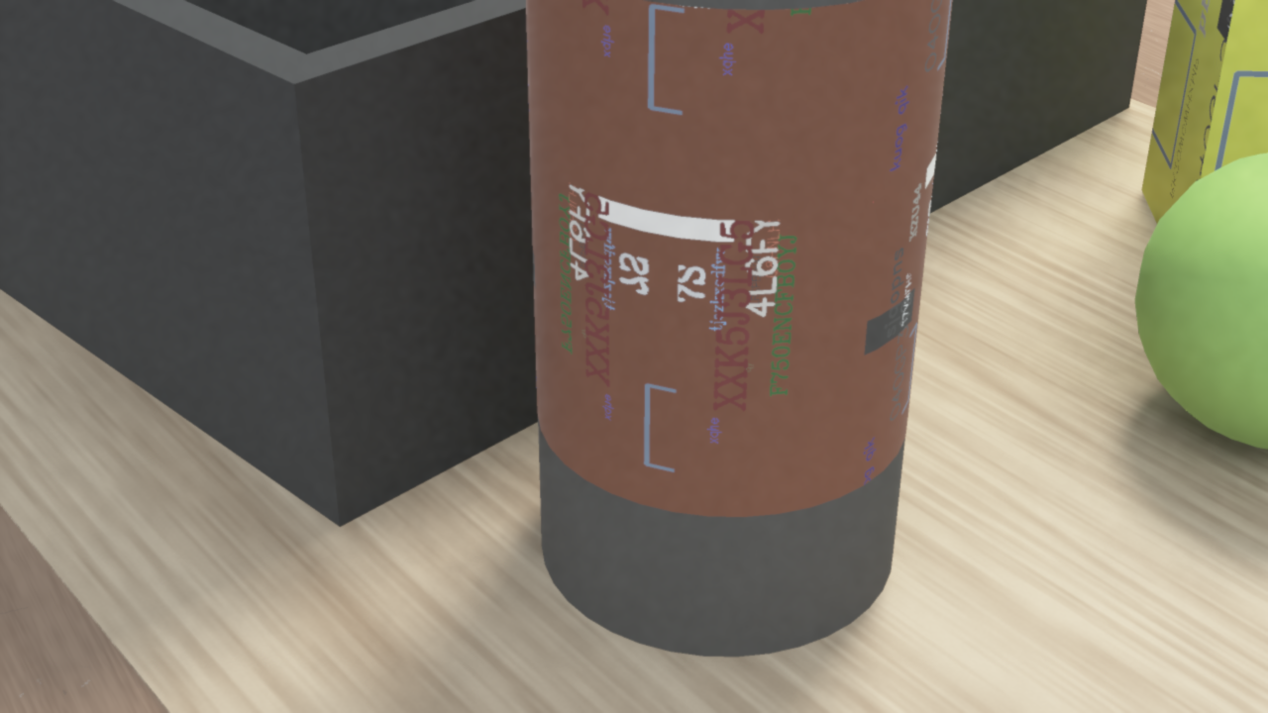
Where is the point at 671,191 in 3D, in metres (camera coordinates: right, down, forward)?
(0.007, -0.032, 0.337)

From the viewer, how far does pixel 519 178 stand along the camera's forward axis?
0.437 m

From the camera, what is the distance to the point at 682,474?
1.217 feet

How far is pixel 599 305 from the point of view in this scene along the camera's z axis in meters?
0.360

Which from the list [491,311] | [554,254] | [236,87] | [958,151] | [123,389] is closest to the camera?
[554,254]

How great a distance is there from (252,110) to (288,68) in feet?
0.052

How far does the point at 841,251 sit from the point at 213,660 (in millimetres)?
172

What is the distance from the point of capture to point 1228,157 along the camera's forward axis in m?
0.528

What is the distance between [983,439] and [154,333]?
0.751ft

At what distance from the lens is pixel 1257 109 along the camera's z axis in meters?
0.520

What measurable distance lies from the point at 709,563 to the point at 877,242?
82 millimetres

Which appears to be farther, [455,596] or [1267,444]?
[1267,444]

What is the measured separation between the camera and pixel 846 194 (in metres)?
0.340

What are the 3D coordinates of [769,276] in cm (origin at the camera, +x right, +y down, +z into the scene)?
(2.7, -1.6, 34.5)

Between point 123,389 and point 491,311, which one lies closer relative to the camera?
point 491,311

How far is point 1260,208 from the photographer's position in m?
0.434

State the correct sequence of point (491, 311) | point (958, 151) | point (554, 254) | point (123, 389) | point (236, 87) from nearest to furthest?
point (554, 254) < point (236, 87) < point (491, 311) < point (123, 389) < point (958, 151)

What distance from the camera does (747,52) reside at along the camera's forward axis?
32.0cm

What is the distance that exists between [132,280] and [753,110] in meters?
0.217

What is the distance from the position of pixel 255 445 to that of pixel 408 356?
54 millimetres

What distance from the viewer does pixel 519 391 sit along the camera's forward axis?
0.468m

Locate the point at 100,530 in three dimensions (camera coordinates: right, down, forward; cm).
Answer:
(-13.5, 4.4, 43.5)

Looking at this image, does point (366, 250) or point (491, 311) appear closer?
point (366, 250)
